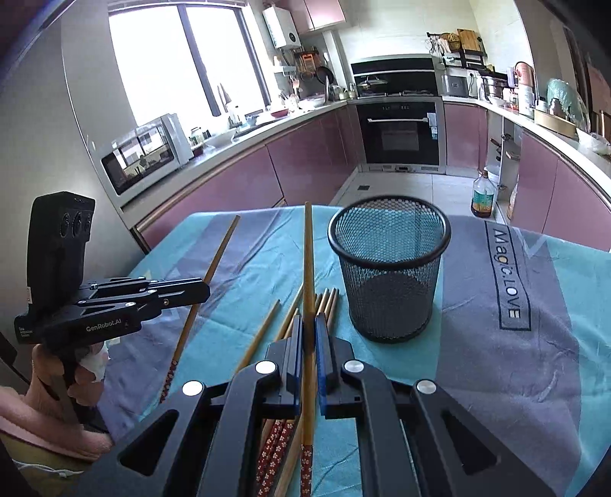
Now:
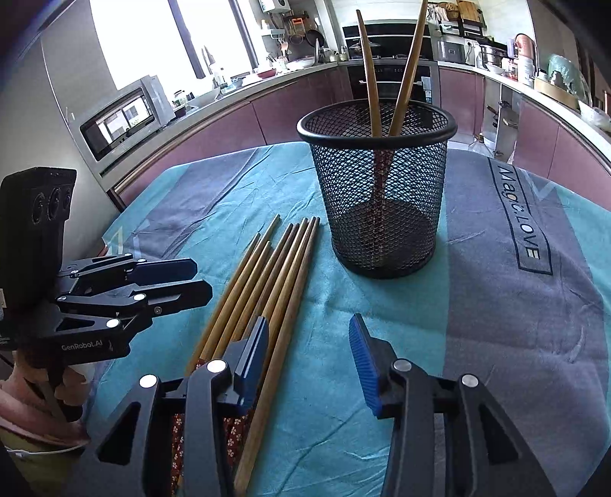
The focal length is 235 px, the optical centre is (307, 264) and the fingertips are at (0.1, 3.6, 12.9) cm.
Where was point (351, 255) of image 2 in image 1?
[364, 323]
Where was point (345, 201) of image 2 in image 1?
[360, 275]
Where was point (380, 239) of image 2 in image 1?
[388, 310]
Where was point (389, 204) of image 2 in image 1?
[395, 278]
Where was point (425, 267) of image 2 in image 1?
[422, 333]
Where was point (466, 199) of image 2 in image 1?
[461, 267]
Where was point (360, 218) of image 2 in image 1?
[371, 291]
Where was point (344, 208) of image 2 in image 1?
[359, 281]
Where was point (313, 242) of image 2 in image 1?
[334, 312]
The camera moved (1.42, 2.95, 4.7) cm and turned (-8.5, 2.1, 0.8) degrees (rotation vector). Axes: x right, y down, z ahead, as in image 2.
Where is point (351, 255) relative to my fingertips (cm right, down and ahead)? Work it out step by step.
In image 1: (364, 323)
Lens distortion: too large to triangulate
Depth by eye ≈ 15.5 cm
Right of the camera = (x - centre x) · depth / focal length = (351 - 307) · 15.5 / 235 = 2.9 cm
Down from the camera = (y - centre y) · depth / focal length = (255 - 264) · 15.5 / 235 = -0.6 cm
Offset = (right, down, depth) - fingertips = (2.9, -0.6, 15.5) - (0.1, 3.6, 12.9) = (2.8, -4.2, 2.6) cm
If I closed now, would that point be between the fingertips? no
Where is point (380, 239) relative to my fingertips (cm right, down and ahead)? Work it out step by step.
In image 1: (388, 310)
Lens distortion: too large to triangulate
Depth by eye ≈ 12.9 cm
Right of the camera ≈ 4.2 cm
Down from the camera ≈ -1.4 cm
Offset = (right, down, depth) - fingertips = (4.2, -1.4, 12.9) - (0.1, 3.6, 12.9) = (4.1, -5.0, 0.0) cm
If I closed now, would that point be between the fingertips? no
